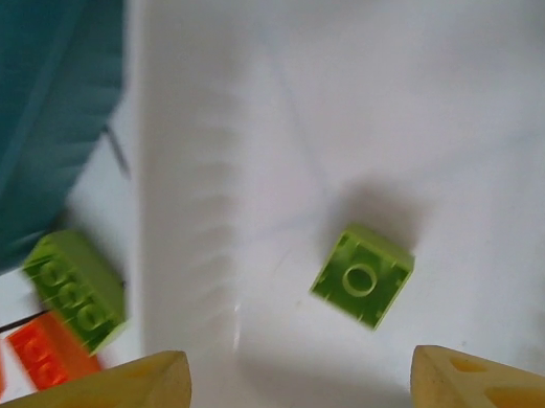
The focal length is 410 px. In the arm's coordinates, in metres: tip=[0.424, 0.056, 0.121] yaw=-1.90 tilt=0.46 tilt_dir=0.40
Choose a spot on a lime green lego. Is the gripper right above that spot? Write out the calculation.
Lime green lego: at (362, 275)
Spot straight below the gripper: (358, 275)
Offset right in the picture ≈ 0.001 m
Offset up in the picture ≈ -0.001 m
Picture right, in the arm's axes = (cos(yaw), sin(yaw)) = (cos(-1.90), sin(-1.90)) = (-0.323, -0.946)
Picture up, in the arm's axes = (-sin(yaw), cos(yaw)) = (0.946, -0.323)
Move = offset right * picture right + offset up * picture up = 0.001 * (-0.323, -0.946) + (-0.001) * (0.946, -0.323) = (-0.001, -0.001) m
Goal = tip + move = (0.424, 0.056) + (-0.001, -0.001) = (0.423, 0.055) m
Distance to move = sqrt((-0.001)^2 + (-0.001)^2) = 0.001 m
Lined up (within 0.02 m)? 0.001 < 0.02, so yes
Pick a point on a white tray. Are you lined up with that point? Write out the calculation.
White tray: at (499, 88)
Spot straight below the gripper: (358, 275)
Offset right in the picture ≈ 0.053 m
Offset up in the picture ≈ 0.074 m
Picture right, in the arm's axes = (cos(yaw), sin(yaw)) = (cos(-1.90), sin(-1.90)) = (-0.323, -0.946)
Picture up, in the arm's axes = (-sin(yaw), cos(yaw)) = (0.946, -0.323)
Move = offset right * picture right + offset up * picture up = 0.053 * (-0.323, -0.946) + 0.074 * (0.946, -0.323) = (0.053, -0.074) m
Goal = tip + move = (0.424, 0.056) + (0.053, -0.074) = (0.477, -0.018) m
Distance to move = sqrt(0.053^2 + (-0.074)^2) = 0.091 m
Lined up (within 0.02 m)? 0.091 >= 0.02, so no
